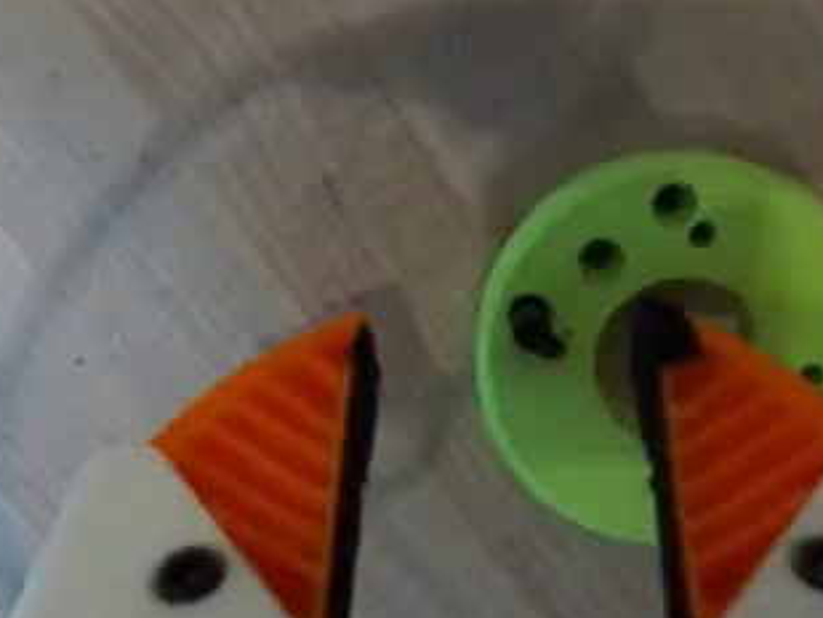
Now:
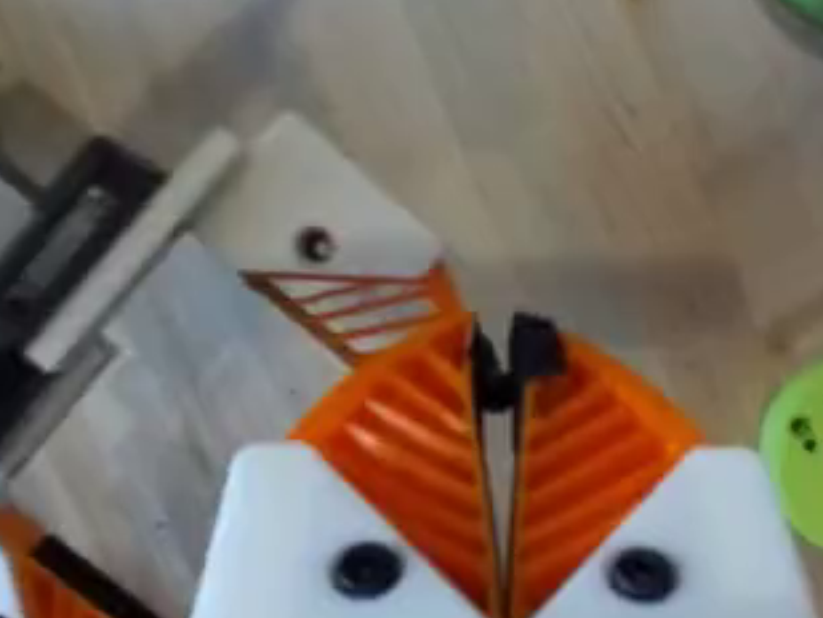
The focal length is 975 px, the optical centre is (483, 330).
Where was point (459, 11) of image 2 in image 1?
out of view
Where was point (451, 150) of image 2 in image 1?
out of view
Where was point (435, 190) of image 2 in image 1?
out of view
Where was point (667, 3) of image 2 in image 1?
out of view
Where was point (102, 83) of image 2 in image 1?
out of view
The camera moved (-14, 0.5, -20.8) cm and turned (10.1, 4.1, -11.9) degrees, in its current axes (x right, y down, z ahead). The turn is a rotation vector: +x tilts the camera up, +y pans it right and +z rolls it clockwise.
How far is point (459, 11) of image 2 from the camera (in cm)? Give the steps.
In image 1: out of view, so can't triangulate
Depth ≈ 42.3 cm
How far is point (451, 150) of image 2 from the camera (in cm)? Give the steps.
In image 1: out of view, so can't triangulate
Depth ≈ 42.4 cm
